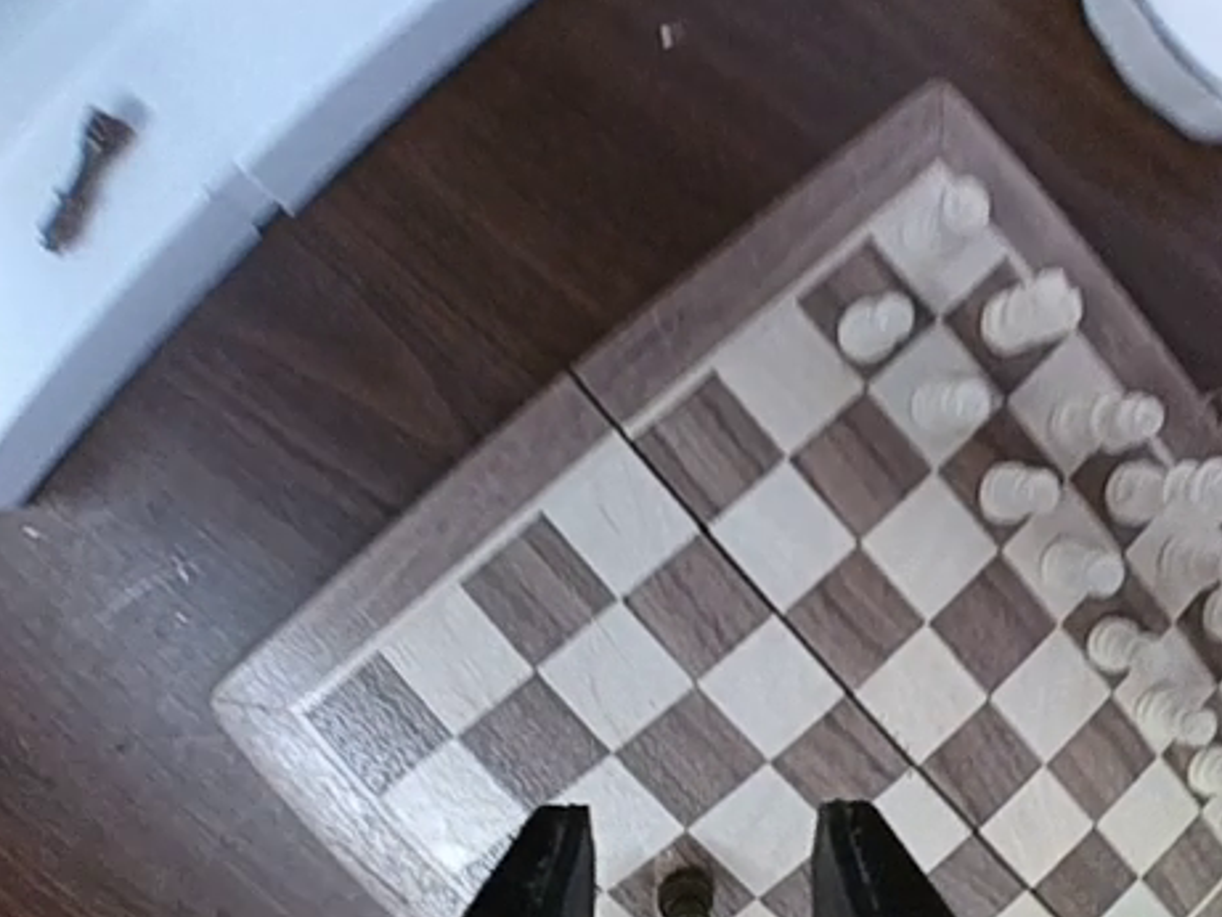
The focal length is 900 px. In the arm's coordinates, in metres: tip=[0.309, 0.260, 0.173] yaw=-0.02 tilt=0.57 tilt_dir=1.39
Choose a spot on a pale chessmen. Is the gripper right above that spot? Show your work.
Pale chessmen: pixel (1085, 571)
Where the gripper would land: (651, 653)
Offset right in the picture ≈ 0.124 m
Offset up in the picture ≈ 0.015 m
Picture right, in the arm's axes = (cos(yaw), sin(yaw)) = (cos(-0.02), sin(-0.02)) = (1.000, -0.020)
Picture up, in the arm's axes = (-sin(yaw), cos(yaw)) = (0.020, 1.000)
Move = offset right · picture right + offset up · picture up = 0.124 · (1.000, -0.020) + 0.015 · (0.020, 1.000) = (0.124, 0.013) m
New position = tip + move = (0.309, 0.260) + (0.124, 0.013) = (0.433, 0.273) m
Distance to move = √(0.124² + 0.013²) = 0.125 m
Lined up (within 0.02 m)? 0.125 ≥ 0.02, so no
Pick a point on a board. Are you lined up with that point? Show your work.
Board: pixel (398, 616)
Where the gripper would land: (651, 653)
Offset right in the picture ≈ -0.067 m
Offset up in the picture ≈ 0.011 m
Picture right, in the arm's axes = (cos(yaw), sin(yaw)) = (cos(-0.02), sin(-0.02)) = (1.000, -0.020)
Picture up, in the arm's axes = (-sin(yaw), cos(yaw)) = (0.020, 1.000)
Move = offset right · picture right + offset up · picture up = -0.067 · (1.000, -0.020) + 0.011 · (0.020, 1.000) = (-0.067, 0.012) m
New position = tip + move = (0.309, 0.260) + (-0.067, 0.012) = (0.242, 0.272) m
Distance to move = √((-0.067)² + 0.012²) = 0.068 m
Lined up (within 0.02 m)? 0.068 ≥ 0.02, so no
